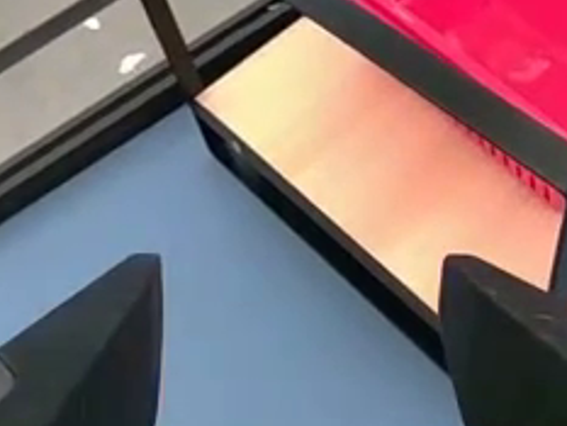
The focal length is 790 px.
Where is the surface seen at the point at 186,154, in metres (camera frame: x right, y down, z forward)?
(-0.052, -0.031, 0.414)

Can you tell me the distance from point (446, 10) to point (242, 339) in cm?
17.5

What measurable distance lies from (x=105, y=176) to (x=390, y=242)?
0.563 feet

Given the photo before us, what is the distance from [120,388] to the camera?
8.3 centimetres

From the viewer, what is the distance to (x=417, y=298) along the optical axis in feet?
0.990

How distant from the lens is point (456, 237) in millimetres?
311

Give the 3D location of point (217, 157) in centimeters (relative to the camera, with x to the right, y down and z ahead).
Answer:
(-3.5, -2.9, 40.5)

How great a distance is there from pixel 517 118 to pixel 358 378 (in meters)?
0.184

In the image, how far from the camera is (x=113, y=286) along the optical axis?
0.094m

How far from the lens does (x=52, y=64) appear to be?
63.25 inches

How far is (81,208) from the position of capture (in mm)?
407

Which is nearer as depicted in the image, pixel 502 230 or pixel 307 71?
pixel 502 230

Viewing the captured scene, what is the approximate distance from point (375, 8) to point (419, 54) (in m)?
0.118

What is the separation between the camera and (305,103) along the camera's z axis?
1.177ft

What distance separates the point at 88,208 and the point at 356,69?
0.155 m

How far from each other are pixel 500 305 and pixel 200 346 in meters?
0.274

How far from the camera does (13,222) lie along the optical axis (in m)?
0.409

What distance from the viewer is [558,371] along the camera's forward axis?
0.077 meters

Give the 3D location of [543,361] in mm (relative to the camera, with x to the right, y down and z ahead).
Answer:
(25, 14, 80)
